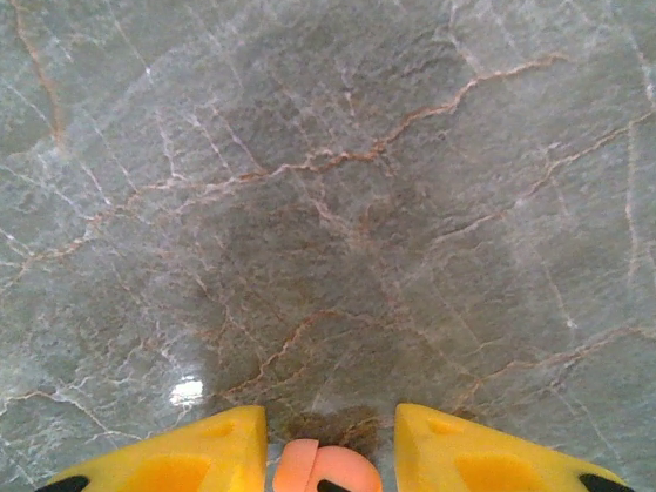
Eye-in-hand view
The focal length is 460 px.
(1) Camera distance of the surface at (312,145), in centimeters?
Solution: 8 cm.
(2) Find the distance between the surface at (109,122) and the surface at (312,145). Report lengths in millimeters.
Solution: 34 mm.
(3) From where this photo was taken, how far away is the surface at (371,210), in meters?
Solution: 0.08 m.
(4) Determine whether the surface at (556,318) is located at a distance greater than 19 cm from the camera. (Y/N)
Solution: N.
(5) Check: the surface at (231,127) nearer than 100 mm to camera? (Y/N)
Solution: Y.
